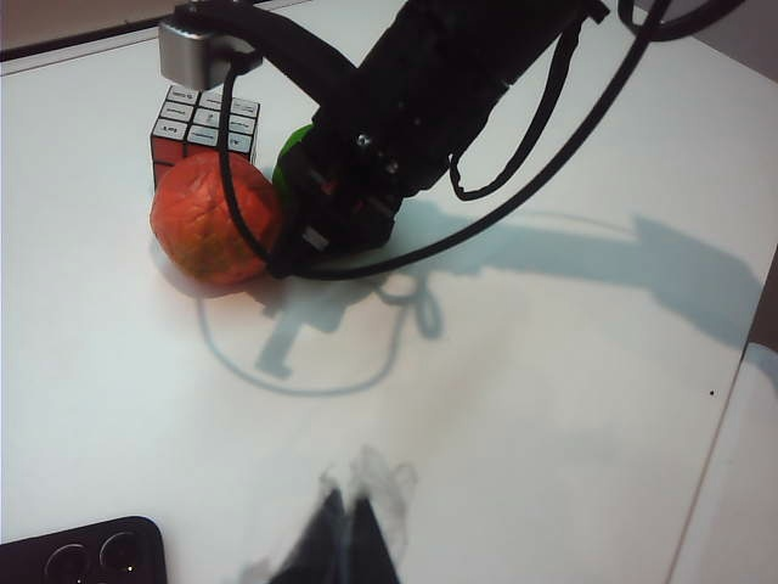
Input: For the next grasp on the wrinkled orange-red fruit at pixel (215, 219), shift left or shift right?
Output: left
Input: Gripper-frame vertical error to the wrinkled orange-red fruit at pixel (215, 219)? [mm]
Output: down 27 millimeters
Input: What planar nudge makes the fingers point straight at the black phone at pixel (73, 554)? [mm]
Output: left 123 millimeters, down 121 millimeters
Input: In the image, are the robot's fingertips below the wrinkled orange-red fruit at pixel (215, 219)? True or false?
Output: true
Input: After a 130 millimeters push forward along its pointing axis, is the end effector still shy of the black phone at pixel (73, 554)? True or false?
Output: false
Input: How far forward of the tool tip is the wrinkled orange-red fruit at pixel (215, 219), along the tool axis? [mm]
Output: 207 millimeters
